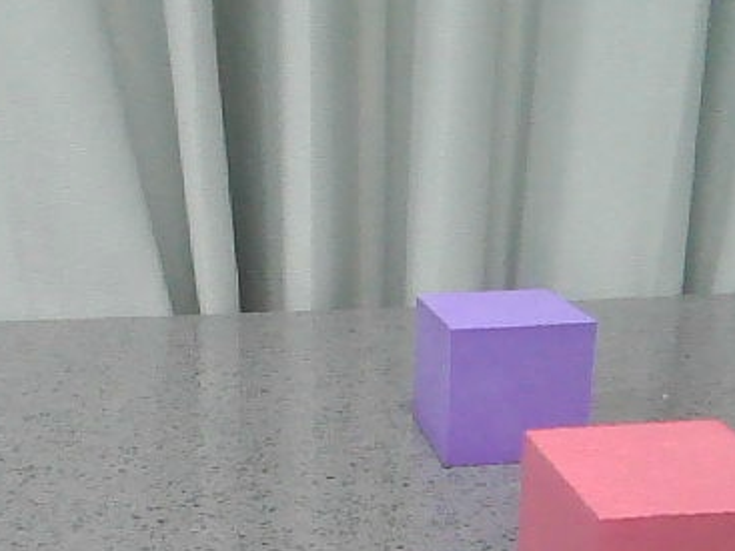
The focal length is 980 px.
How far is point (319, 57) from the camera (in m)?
0.606
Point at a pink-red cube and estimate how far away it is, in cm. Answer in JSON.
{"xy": [675, 545], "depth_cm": 23.6}
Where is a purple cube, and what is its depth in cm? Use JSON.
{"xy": [501, 355], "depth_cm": 39.3}
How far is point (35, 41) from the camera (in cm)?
58.3
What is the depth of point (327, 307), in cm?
67.5
